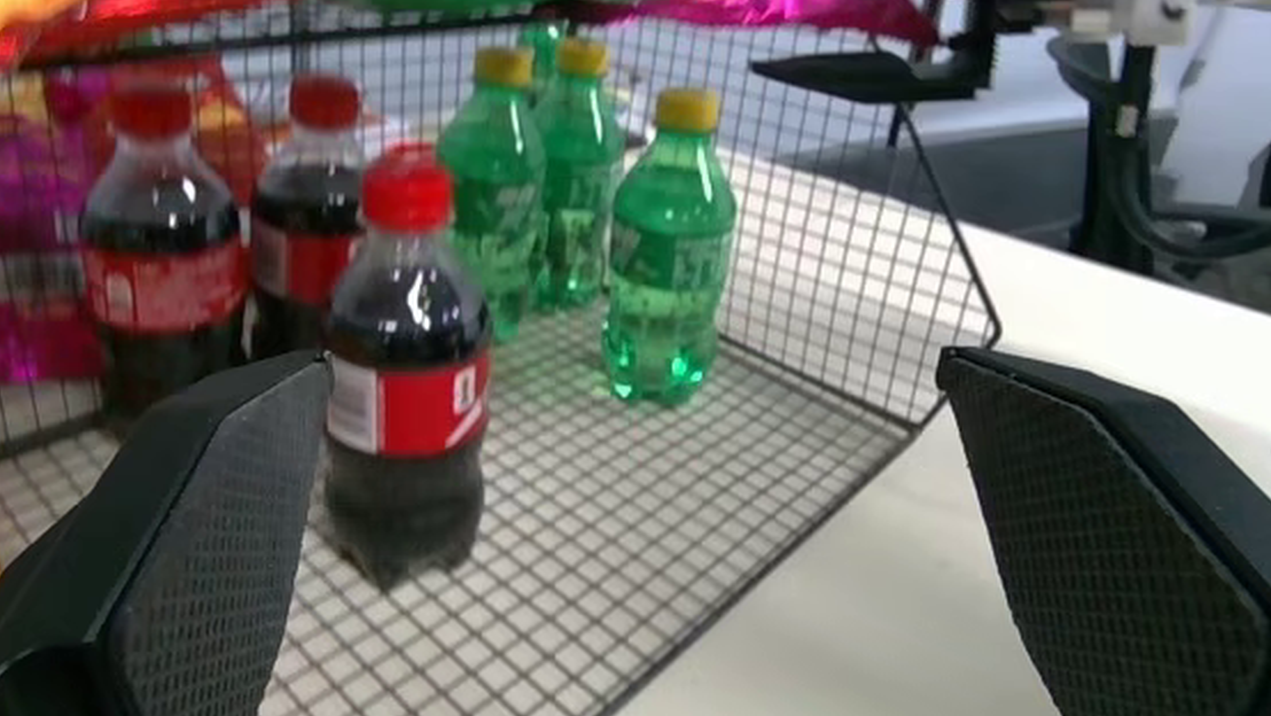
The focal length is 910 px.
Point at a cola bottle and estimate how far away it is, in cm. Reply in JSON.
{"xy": [409, 329], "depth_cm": 29.4}
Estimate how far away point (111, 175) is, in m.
0.34
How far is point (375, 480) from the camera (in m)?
0.31
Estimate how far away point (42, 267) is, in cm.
42.3
